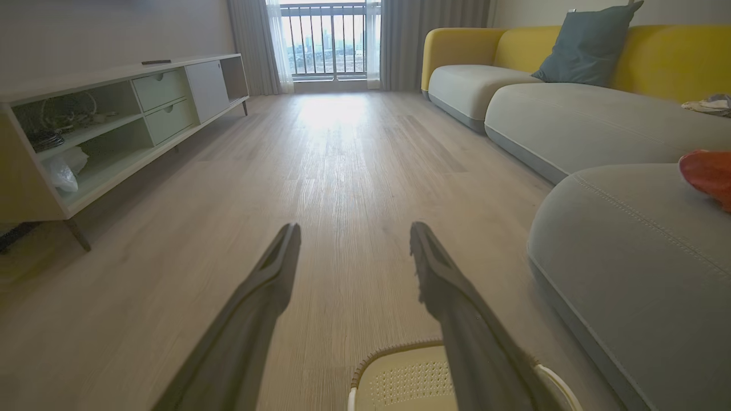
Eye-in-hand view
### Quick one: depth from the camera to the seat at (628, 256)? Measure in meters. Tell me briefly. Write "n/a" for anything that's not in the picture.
Roughly 0.43 m from the viewpoint.

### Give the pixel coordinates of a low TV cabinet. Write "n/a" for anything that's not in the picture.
(102, 126)

